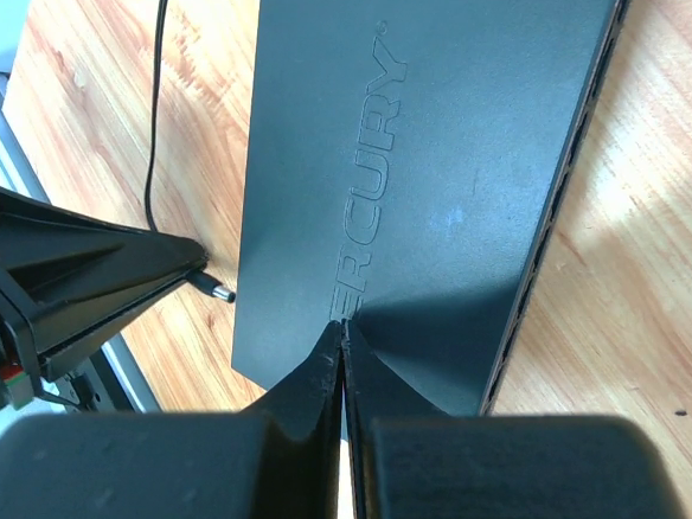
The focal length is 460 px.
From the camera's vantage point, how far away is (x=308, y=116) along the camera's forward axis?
138 mm

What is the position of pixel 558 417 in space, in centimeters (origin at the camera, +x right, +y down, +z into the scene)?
(1.6, 1.2, 3.4)

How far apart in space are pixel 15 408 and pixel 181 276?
81mm

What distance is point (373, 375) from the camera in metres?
0.096

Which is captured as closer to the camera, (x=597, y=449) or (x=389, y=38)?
(x=597, y=449)

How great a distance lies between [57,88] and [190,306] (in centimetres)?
15.6

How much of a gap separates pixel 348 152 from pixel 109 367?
0.253m

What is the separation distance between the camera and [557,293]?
134mm

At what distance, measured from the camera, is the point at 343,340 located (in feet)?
0.403

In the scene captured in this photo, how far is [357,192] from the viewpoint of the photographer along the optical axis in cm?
13.4

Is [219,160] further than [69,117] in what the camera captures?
No

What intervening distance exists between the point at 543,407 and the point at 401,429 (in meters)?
0.130

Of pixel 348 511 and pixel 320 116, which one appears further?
pixel 320 116

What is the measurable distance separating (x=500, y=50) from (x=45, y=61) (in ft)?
0.915

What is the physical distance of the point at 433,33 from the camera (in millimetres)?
112

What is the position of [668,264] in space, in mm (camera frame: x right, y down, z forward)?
(83, 1, 116)

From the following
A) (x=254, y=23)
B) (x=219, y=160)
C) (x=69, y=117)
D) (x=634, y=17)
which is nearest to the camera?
(x=634, y=17)

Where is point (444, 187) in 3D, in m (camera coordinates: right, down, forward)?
(0.026, -0.018, 0.119)

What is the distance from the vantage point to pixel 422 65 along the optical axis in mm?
115

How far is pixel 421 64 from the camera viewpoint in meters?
0.115

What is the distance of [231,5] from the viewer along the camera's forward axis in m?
0.181

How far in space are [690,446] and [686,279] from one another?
4.7 cm

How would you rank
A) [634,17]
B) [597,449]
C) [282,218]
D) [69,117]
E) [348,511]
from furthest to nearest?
[69,117], [282,218], [634,17], [348,511], [597,449]
